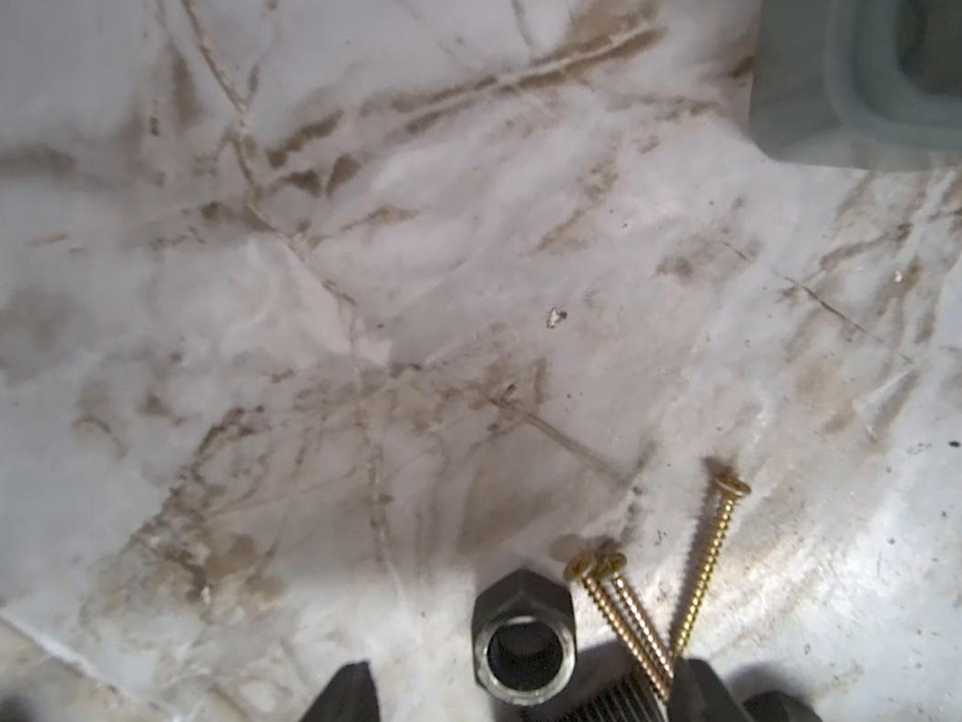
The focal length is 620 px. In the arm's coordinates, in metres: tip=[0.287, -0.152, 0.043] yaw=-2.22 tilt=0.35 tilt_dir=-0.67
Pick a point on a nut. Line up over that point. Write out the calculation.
Nut: at (525, 623)
Going straight down, the gripper lands at: (523, 608)
Error right in the picture ≈ 0.000 m
Error up in the picture ≈ -0.004 m
Picture right, in the arm's axes = (cos(yaw), sin(yaw)) = (cos(-2.22), sin(-2.22)) = (-0.605, -0.797)
Picture up, in the arm's axes = (-sin(yaw), cos(yaw)) = (0.797, -0.605)
Move = error right * picture right + error up * picture up = 0.000 * (-0.605, -0.797) + (-0.004) * (0.797, -0.605) = (-0.003, 0.002) m
Target = tip + move = (0.287, -0.152) + (-0.003, 0.002) = (0.284, -0.150) m
Distance to move = sqrt((-0.003)^2 + 0.002^2) = 0.004 m
Lined up already (within 0.02 m)? 0.004 < 0.02, so yes
